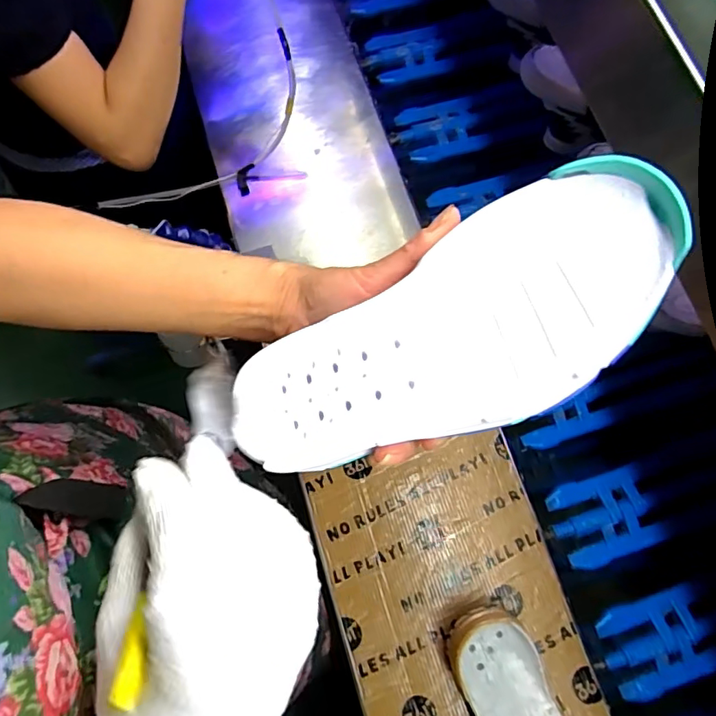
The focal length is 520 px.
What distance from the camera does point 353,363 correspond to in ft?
0.97

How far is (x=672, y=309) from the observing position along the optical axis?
0.52 metres

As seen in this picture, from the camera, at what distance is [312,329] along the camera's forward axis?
0.29 m

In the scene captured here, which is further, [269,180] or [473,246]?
[269,180]

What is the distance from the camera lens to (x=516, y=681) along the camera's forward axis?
0.51m

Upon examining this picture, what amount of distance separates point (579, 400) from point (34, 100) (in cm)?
70.7

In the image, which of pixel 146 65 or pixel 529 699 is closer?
pixel 529 699

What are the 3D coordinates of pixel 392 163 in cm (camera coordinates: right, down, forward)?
(4.6, -26.1, 70.1)

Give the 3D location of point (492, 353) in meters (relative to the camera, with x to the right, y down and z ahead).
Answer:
(0.066, -0.002, 0.259)

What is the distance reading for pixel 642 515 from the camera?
604 mm

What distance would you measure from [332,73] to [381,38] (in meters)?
0.13

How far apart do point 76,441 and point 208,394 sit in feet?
0.62

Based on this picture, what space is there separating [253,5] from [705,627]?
38.90 inches

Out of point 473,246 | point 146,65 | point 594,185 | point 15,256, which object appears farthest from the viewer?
point 146,65

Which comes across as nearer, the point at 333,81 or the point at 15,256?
the point at 15,256

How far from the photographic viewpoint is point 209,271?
31.8 centimetres

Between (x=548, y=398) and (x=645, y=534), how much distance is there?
476 mm

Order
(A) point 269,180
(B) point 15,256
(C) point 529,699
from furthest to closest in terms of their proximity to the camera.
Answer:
(A) point 269,180 → (C) point 529,699 → (B) point 15,256

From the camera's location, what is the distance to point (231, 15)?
764mm

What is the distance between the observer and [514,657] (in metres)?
0.51

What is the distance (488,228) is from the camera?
0.25 meters

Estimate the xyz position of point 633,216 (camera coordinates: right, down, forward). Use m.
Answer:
(0.116, -0.059, 0.220)

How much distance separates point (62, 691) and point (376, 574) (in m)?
0.40
